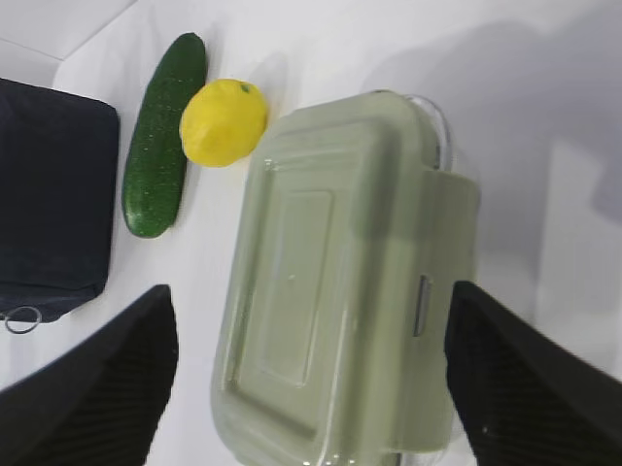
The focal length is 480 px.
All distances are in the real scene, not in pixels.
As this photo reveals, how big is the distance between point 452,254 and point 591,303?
0.05 m

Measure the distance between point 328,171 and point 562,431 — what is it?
113 millimetres

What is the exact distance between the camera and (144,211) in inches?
14.46

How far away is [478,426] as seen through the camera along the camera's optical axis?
4.07 inches

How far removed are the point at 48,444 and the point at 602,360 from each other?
15.2 centimetres

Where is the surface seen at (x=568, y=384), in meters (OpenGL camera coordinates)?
(0.040, -0.027, -0.075)

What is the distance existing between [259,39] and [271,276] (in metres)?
0.22

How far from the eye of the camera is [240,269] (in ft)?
0.65

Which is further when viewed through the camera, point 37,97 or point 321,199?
point 37,97

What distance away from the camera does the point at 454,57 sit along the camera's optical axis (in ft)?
0.69

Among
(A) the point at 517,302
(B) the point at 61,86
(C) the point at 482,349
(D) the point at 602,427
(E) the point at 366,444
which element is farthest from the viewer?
(B) the point at 61,86

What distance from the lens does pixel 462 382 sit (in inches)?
4.40

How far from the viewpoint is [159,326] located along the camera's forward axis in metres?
0.11

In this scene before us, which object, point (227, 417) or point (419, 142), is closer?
point (419, 142)

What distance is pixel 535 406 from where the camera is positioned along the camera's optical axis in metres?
0.08

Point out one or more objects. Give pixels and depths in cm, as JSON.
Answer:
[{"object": "lemon", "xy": [224, 120], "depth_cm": 28.8}, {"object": "cucumber", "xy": [163, 149], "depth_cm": 37.0}, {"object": "lunch box", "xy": [340, 244], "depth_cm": 15.6}, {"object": "bag", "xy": [49, 204], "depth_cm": 44.8}]

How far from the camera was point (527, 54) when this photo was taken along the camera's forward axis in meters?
0.19

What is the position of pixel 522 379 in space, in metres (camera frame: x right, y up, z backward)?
(0.036, -0.028, -0.083)
